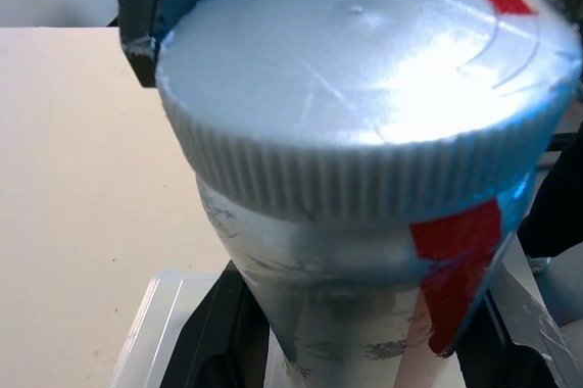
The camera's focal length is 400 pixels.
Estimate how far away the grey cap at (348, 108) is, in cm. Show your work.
Physical span ≈ 5.1 cm
Opposite edges: (165, 108), (564, 108)
Span in pixels = 564 - 165 = 399 px
Depth = focal length * physical span / span in pixels = 400 * 5.1 / 399 = 5.1 cm
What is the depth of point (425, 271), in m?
0.062
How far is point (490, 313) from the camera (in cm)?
8.4
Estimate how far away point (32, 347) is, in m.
0.213
